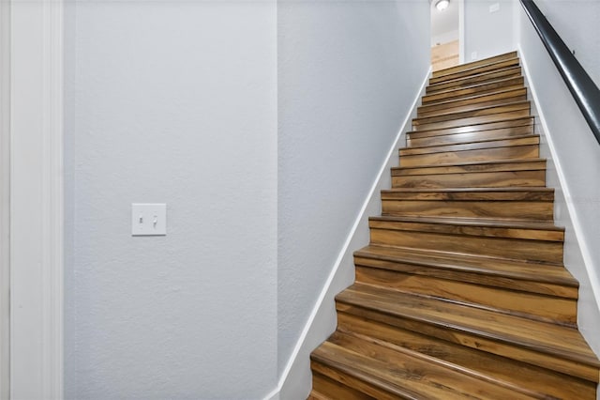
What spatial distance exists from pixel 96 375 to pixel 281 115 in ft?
3.38

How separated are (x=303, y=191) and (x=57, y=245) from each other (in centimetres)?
83

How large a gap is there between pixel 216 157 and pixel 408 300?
3.60 feet

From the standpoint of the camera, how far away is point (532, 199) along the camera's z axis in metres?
1.50

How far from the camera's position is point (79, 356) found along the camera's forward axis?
79 centimetres

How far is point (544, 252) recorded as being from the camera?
4.30ft

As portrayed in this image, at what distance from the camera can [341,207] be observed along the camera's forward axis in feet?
5.11

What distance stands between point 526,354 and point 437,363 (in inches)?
12.0

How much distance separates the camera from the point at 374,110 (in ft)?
6.65

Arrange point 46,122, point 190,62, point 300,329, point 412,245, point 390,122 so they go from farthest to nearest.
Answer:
point 390,122 > point 412,245 > point 300,329 > point 190,62 > point 46,122

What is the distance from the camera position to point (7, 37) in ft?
2.36

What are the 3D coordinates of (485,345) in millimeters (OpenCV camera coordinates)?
(691, 541, 1052)

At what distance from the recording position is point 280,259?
1094 mm

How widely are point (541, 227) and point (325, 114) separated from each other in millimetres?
1142

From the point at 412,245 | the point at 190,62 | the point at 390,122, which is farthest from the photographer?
the point at 390,122

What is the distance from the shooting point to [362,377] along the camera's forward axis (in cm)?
110

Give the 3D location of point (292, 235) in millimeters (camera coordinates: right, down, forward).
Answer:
(-29, 145, 1162)

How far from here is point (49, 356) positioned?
2.42 ft

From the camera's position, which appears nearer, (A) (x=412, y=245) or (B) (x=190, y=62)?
(B) (x=190, y=62)

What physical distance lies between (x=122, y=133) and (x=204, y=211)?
34 centimetres

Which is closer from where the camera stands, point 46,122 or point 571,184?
point 46,122

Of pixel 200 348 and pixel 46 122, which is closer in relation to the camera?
pixel 46 122

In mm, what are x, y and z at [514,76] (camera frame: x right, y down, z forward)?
(2054, -1182, 2701)
